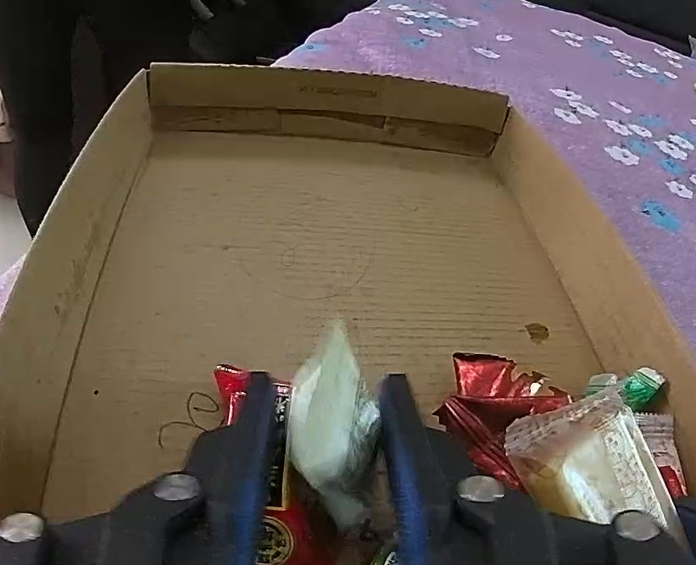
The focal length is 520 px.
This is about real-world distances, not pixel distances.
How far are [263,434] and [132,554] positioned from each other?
0.127 feet

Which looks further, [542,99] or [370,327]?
[542,99]

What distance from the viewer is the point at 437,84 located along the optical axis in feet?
0.860

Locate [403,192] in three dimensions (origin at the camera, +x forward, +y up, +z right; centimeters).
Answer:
(24.7, 4.3, 2.7)

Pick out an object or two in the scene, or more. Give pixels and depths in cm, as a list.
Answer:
- bed (630, 108): 38.9 cm

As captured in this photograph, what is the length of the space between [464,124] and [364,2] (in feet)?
4.228

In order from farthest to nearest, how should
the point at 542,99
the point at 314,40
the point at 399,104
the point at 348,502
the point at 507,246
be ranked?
the point at 314,40 → the point at 542,99 → the point at 399,104 → the point at 507,246 → the point at 348,502

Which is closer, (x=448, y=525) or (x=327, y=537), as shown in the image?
(x=448, y=525)

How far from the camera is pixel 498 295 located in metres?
0.206

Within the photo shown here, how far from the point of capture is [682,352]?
0.497 ft

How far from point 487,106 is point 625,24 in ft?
4.440

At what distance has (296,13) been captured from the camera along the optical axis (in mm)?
1420

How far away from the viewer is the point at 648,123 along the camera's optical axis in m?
0.370

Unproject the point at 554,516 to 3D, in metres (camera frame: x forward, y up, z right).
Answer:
(0.077, -0.040, 0.035)

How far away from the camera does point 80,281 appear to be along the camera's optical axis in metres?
0.163

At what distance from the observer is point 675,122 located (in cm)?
38.5

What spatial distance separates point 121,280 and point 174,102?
4.45 inches

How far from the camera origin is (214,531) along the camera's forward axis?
0.073 meters
